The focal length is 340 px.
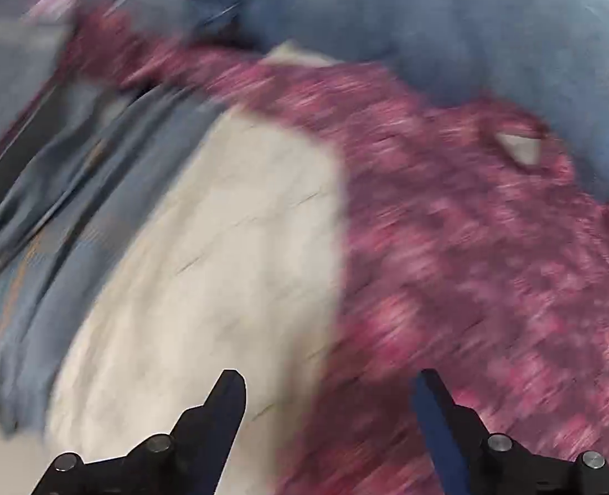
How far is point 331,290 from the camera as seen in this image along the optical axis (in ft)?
0.711

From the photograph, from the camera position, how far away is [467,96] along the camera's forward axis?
402mm

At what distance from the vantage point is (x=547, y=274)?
244 mm

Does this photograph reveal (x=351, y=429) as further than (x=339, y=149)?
No

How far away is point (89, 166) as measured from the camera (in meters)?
0.245

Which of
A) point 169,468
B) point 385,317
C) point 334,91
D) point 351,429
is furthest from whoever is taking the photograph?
point 334,91

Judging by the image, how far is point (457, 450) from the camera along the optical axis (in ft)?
0.222

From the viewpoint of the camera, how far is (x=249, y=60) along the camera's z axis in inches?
12.73

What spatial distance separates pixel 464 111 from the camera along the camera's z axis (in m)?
0.404

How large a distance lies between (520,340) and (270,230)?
0.200m

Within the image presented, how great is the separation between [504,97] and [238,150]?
0.380 m

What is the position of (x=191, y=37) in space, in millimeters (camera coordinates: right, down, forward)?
(-134, -244, 324)

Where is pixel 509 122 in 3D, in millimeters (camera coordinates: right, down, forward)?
(283, -188, 397)

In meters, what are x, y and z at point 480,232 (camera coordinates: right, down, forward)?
(0.146, -0.016, 0.258)

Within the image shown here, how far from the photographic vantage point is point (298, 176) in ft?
0.863

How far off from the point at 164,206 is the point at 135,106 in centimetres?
13.9

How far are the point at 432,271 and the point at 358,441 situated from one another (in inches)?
5.09

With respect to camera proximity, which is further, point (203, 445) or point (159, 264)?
point (159, 264)

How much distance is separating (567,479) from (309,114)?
0.322 m

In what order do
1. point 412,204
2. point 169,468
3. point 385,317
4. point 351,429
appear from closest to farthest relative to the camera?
point 169,468
point 351,429
point 385,317
point 412,204

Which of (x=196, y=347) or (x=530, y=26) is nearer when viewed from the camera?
(x=196, y=347)

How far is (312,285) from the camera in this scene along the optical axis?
0.710ft

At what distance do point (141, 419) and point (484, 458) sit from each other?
0.546 feet
